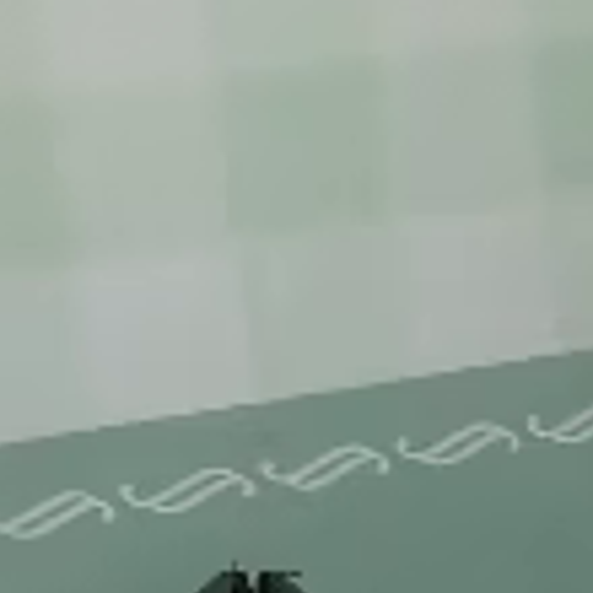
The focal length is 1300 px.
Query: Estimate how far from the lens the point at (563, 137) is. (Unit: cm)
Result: About 33 cm.
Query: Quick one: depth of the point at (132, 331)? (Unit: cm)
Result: About 31 cm.
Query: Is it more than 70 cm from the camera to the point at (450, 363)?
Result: No.
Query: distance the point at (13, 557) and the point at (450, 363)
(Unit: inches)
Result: About 5 in.
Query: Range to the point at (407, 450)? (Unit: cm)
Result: About 32 cm.
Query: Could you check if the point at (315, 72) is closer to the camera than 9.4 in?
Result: No.
